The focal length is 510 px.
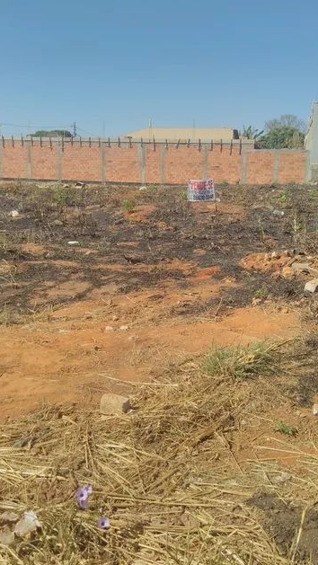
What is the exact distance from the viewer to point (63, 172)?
3164cm

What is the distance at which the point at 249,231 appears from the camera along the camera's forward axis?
39.7ft

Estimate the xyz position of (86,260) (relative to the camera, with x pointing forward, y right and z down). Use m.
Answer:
(9.70, -1.36, -0.42)

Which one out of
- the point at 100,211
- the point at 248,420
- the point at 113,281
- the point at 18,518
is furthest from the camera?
the point at 100,211

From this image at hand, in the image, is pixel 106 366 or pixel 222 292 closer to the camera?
pixel 106 366

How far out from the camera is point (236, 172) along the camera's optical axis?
28.3 m

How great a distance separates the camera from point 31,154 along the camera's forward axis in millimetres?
32033

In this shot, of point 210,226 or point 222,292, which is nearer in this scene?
point 222,292

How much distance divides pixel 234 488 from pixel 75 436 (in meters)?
1.03

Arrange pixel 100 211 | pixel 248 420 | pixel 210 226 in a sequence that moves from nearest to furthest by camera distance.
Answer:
1. pixel 248 420
2. pixel 210 226
3. pixel 100 211

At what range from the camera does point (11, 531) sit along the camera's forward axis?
2.31m

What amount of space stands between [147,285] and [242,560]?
18.5 ft

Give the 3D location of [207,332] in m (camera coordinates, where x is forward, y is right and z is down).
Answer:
(4.98, 0.46, 0.49)

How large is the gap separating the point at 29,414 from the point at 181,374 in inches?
46.4

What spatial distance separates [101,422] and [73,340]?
1.88 metres

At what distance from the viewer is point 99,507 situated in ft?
8.11

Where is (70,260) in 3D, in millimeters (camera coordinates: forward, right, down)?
(9633, -1653, -405)

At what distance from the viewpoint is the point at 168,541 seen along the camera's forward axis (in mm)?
2261

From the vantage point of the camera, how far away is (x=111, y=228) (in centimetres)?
1337

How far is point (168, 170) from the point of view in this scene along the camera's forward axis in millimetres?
29625

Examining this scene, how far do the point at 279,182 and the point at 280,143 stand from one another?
28.5m

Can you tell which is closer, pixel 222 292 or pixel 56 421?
pixel 56 421

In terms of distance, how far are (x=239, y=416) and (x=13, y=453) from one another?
1.42m
